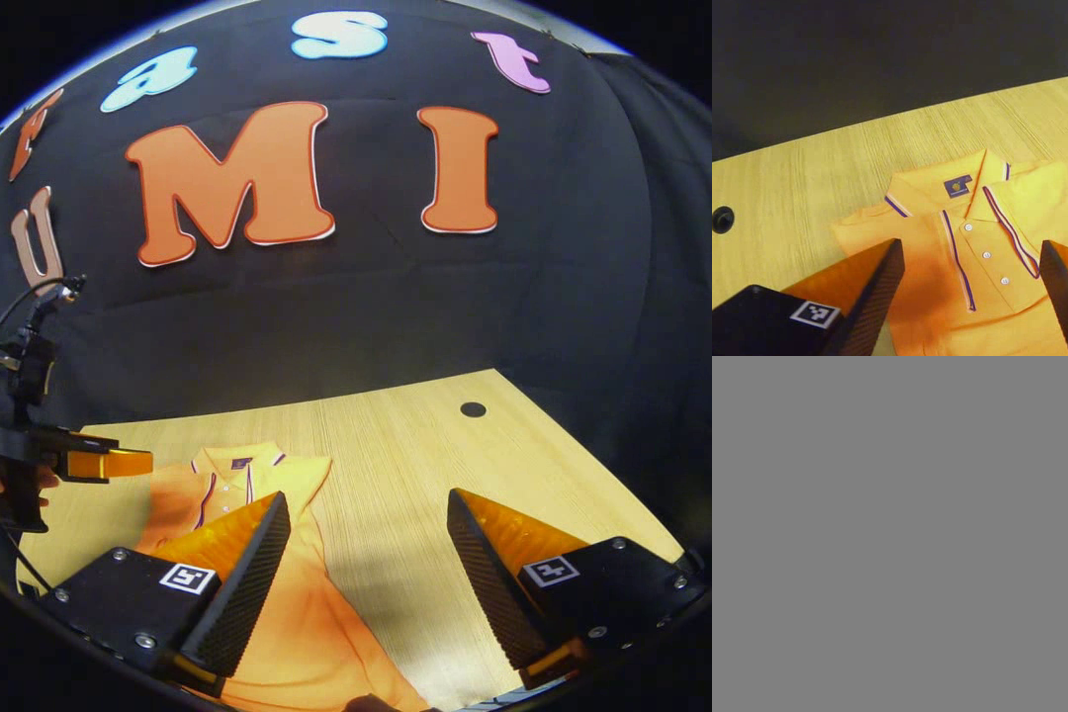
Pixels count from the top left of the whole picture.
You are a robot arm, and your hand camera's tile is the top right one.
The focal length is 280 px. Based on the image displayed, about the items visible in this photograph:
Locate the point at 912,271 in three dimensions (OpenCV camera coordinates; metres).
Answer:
(0.021, 0.132, 0.322)

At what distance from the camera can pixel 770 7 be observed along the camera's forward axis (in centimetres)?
26.4

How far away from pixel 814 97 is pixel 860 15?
0.546 feet

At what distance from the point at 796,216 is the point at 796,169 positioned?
9.7 cm

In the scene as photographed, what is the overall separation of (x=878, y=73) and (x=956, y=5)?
0.548ft

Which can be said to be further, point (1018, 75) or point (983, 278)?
point (1018, 75)

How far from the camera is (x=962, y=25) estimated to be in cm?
32.8

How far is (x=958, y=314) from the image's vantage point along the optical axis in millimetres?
284

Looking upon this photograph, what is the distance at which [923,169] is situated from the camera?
16.01 inches

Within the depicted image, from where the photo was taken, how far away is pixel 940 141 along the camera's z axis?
0.446m

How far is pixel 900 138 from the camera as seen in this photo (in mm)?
465

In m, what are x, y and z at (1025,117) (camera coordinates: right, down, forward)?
(0.246, -0.124, 0.447)

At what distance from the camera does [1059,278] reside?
106 mm

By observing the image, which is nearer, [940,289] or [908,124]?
[940,289]

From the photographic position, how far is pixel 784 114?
1.426 ft

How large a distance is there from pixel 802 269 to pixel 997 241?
0.263 meters
